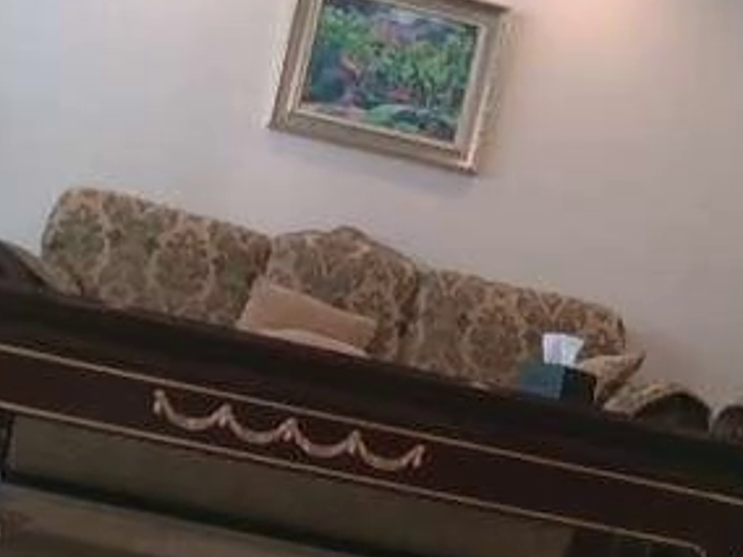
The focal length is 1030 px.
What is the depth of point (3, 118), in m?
3.807
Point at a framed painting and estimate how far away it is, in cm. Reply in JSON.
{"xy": [391, 58], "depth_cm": 391.3}
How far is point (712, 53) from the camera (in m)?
4.030
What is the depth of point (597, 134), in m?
3.988
